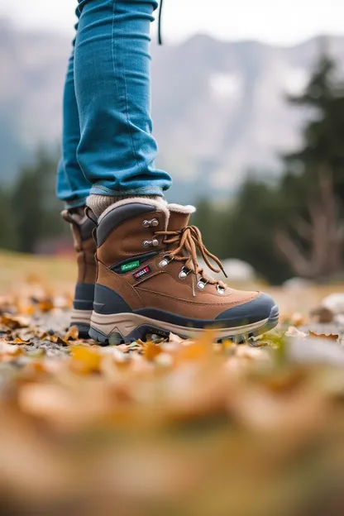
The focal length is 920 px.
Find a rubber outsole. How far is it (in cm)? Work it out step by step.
Position in the image: (152, 327)
Opposite edges: (89, 330), (276, 325)
Size in the image = sqrt((276 - 89)**2 + (330 - 325)**2) = 187 px
Physical size ~ 29.0 cm
Depth = focal length * physical size / size in the image = 920 * 29.0 / 187 = 142.7 cm
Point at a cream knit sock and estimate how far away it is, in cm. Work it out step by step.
Position in the image: (108, 201)
Opposite edges: (87, 204), (158, 195)
Size in the image = sqrt((158 - 87)**2 + (204 - 195)**2) = 72 px
Physical size ~ 11.1 cm
Depth = focal length * physical size / size in the image = 920 * 11.1 / 72 = 141.8 cm
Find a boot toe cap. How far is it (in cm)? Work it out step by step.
Position in the image: (251, 310)
Opposite edges: (216, 318), (275, 304)
Size in the image = sqrt((275 - 216)**2 + (318 - 304)**2) = 61 px
Physical size ~ 9.4 cm
Depth = focal length * physical size / size in the image = 920 * 9.4 / 61 = 141.8 cm
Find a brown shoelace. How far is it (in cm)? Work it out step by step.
Position in the image: (191, 248)
Opposite edges: (165, 231), (224, 285)
Size in the image = sqrt((224 - 165)**2 + (285 - 231)**2) = 80 px
Physical size ~ 12.4 cm
Depth = focal length * physical size / size in the image = 920 * 12.4 / 80 = 142.6 cm
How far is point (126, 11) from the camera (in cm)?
137.7
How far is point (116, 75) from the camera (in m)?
1.373
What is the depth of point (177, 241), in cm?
142.8
